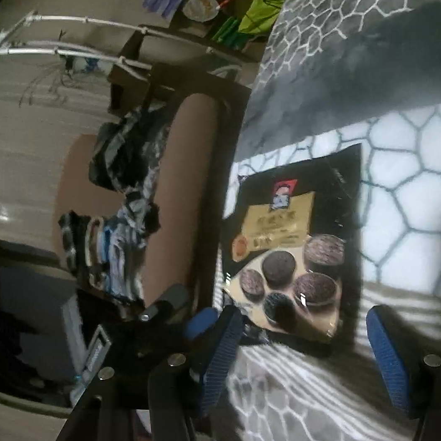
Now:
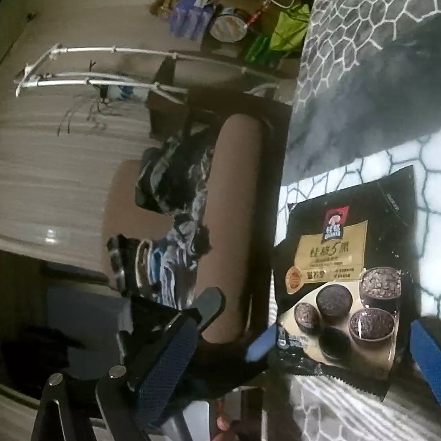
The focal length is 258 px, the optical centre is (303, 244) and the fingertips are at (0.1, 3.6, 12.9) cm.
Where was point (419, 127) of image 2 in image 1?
[370, 110]
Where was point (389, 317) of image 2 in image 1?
[331, 282]
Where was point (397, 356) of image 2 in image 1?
[339, 321]
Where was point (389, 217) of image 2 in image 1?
[335, 189]
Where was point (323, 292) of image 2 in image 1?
[268, 258]
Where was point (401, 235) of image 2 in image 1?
[345, 206]
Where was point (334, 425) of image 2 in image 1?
[280, 396]
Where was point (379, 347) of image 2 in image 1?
[322, 311]
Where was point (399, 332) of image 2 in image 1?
[341, 300]
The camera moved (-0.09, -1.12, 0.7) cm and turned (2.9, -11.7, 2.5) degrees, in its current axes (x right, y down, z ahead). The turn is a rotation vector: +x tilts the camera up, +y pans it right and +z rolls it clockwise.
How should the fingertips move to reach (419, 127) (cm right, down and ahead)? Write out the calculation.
Same point in image 1: (370, 110)
Lens distortion: too large to triangulate
Estimated depth ≈ 12.4 cm
Right of the camera ≈ 6.6 cm
Down from the camera ≈ -6.6 cm
Offset = (right, down, depth) − fingertips = (6.6, -6.6, 12.4) − (0.1, 3.6, 12.9) = (6.5, -10.2, -0.5) cm
Between the fingers? no
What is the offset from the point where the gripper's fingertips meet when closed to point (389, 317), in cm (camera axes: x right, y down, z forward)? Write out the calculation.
Same point in image 1: (331, 282)
Lens distortion: too large to triangulate
Estimated depth ≈ 11.8 cm
Right of the camera ≈ 4.2 cm
Down from the camera ≈ 3.6 cm
Offset = (right, down, depth) − fingertips = (4.2, 3.6, 11.8) − (0.1, 3.6, 12.9) = (4.1, 0.0, -1.1) cm
Between the fingers? maybe
